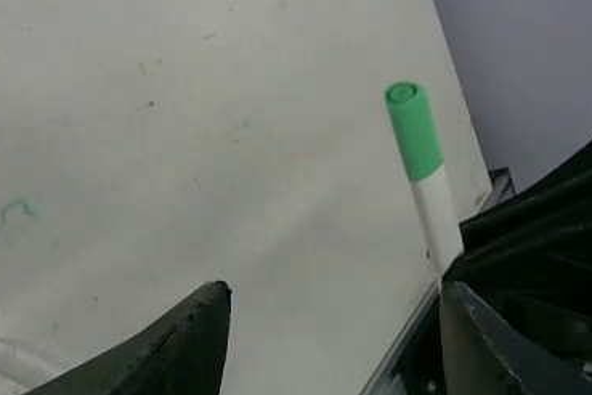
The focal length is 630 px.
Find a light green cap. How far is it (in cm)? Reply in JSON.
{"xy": [408, 105], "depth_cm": 17.4}
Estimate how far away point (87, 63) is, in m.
0.309
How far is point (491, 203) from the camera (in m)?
0.770
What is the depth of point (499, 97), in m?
0.790
